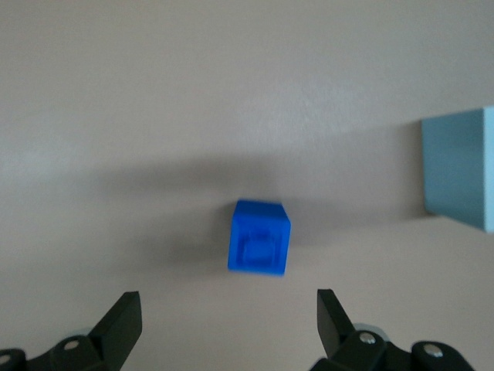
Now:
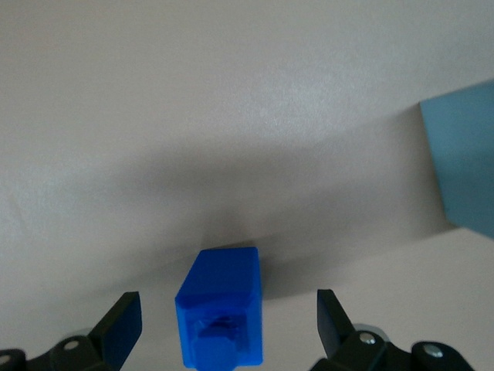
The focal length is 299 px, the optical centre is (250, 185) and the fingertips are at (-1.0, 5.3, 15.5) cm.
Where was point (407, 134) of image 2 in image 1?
[408, 140]
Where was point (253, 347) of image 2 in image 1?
[280, 259]
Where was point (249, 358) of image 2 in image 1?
[276, 268]
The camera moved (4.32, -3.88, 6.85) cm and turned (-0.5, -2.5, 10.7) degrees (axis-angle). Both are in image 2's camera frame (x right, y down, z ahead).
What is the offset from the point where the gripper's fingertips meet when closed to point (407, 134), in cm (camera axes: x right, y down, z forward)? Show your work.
In image 1: (408, 140)
Lens distortion: small
Corrected for the turn = (408, 140) rotated by (0.5, 2.5, -10.7) degrees = (414, 106)
Disparity in y = 106 - 134 = -28 px
Pixels from centre = 106 - 185 = -79 px
Depth = (focal length * move down - pixels from centre * move ahead) / disparity = (299 * (-3.88) - (-79) * 6.85) / (-28) = (-1160.12 - (-541.15)) / (-28) = -618.97 / (-28) = 22.1 cm
Right of the camera ~ 11.8 cm
Down from the camera ~ -3.9 cm
Offset = (right, down, depth) - fingertips = (11.8, -3.9, 22.1) - (-1.0, 5.3, 15.5) = (12.8, -9.2, 6.6) cm
Between the fingers? no
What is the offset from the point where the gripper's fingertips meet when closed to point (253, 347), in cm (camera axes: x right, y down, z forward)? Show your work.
In image 1: (280, 259)
Lens distortion: small
Corrected for the turn = (280, 259) rotated by (0.5, 2.5, -10.7) degrees = (306, 249)
Disparity in y = 249 - 347 = -98 px
Pixels from centre = 249 - 185 = 64 px
Depth = (focal length * move down - pixels from centre * move ahead) / disparity = (299 * (-3.88) - 64 * 6.85) / (-98) = (-1160.12 - 438.4) / (-98) = -1598.52 / (-98) = 16.3 cm
Right of the camera = (x - centre x) * depth / focal length = (253 - 250) * 16.3 / 299 = 0.2 cm
Down from the camera = (y - centre y) * depth / focal length = (347 - 185) * 16.3 / 299 = 8.8 cm
Offset = (right, down, depth) - fingertips = (0.2, 8.8, 16.3) - (-1.0, 5.3, 15.5) = (1.2, 3.5, 0.8) cm
Between the fingers? no
